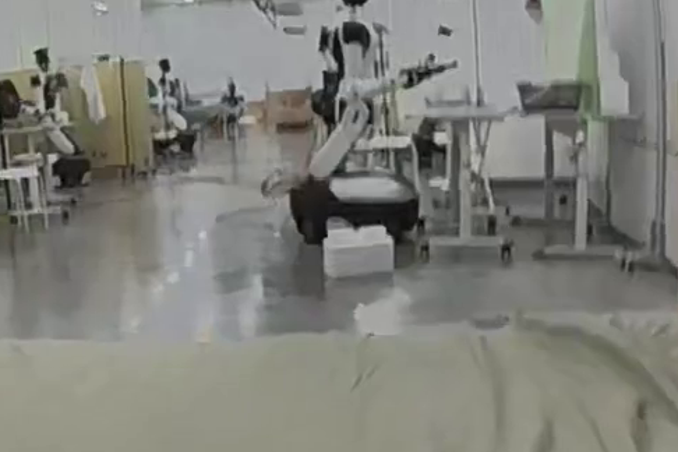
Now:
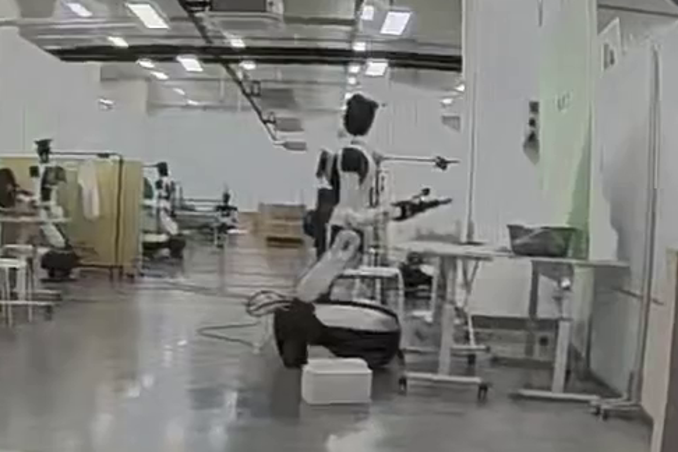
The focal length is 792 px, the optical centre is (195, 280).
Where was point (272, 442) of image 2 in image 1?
[300, 318]
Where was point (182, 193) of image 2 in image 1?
[187, 88]
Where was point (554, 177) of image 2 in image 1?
[559, 34]
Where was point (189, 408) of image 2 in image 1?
[215, 294]
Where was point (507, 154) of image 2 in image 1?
[509, 16]
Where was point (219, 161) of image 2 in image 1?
[221, 52]
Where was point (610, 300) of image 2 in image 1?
[626, 153]
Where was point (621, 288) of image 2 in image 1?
[636, 139]
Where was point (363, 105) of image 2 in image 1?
out of view
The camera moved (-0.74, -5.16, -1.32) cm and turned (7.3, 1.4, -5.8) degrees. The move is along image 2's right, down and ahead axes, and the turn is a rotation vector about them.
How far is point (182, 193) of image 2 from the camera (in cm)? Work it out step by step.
Same point in image 1: (187, 88)
Lens distortion: small
With the camera's turn undone = (187, 88) rotated by (-7.3, -1.4, 5.8) degrees = (182, 191)
Shift in y = 191 − 193 = -2 px, too small to triangulate
Depth by eye ≈ 765.7 cm
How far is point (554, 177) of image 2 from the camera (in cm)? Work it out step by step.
Same point in image 1: (559, 34)
Lens distortion: too large to triangulate
Depth by eye ≈ 402.8 cm
